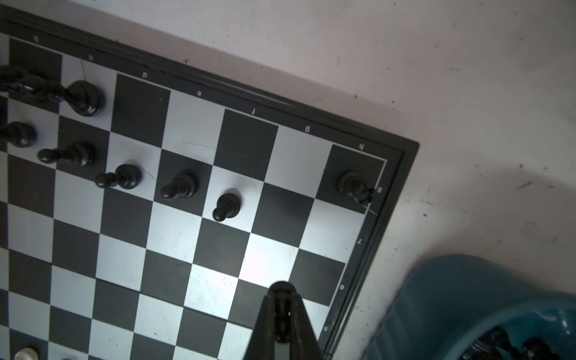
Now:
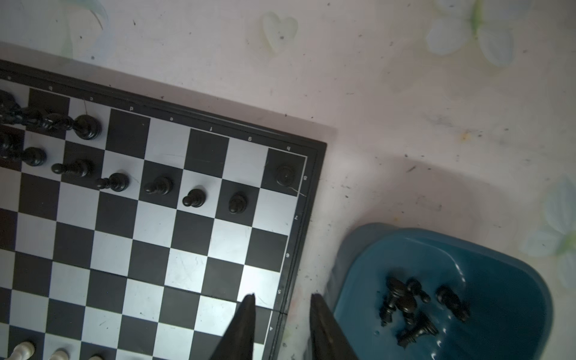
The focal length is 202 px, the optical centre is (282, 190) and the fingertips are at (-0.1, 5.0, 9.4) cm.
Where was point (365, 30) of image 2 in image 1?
out of view
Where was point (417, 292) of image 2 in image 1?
[504, 346]
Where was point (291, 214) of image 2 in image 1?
[353, 236]
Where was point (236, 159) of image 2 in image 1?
[286, 156]
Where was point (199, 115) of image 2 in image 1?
[238, 91]
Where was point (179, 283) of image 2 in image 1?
[202, 305]
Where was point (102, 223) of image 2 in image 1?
[109, 226]
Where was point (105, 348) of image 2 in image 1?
out of view
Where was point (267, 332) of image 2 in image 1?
out of view
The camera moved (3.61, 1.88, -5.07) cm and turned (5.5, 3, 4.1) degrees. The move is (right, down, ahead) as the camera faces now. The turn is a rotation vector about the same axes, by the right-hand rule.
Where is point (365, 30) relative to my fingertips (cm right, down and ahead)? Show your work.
Match in image 1: out of view, so can't triangulate
Depth ≈ 19.3 cm
Right of the camera ≈ 8.0 cm
Down from the camera ≈ -14.4 cm
From the fingertips = (right, down, depth) − fingertips = (8.0, -14.4, 19.3) − (-0.1, 5.0, 9.4) = (8.1, -19.4, 9.9) cm
Between the fingers? no
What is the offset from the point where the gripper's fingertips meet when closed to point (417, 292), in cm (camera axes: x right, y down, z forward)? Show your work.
Match in image 1: (504, 346)
Lens distortion: small
With the camera's turn undone = (504, 346) rotated by (-5.5, -3, -4.1) degrees = (509, 352)
Shift in x = 509 − 417 = 92 px
Pixels from centre = 509 − 282 = 227 px
Depth = (focal length × move right − pixels from centre × move ahead) / shift = (202 × 3.61 − 227 × (-5.07)) / 92 = (729.22 − (-1150.89)) / 92 = 1880.11 / 92 = 20.4 cm
Right of the camera ≈ 13.8 cm
Down from the camera ≈ 9.7 cm
From the fingertips = (right, down, depth) − fingertips = (13.8, 9.7, 20.4) − (-0.1, 5.0, 9.4) = (13.9, 4.7, 11.0) cm
Between the fingers? no
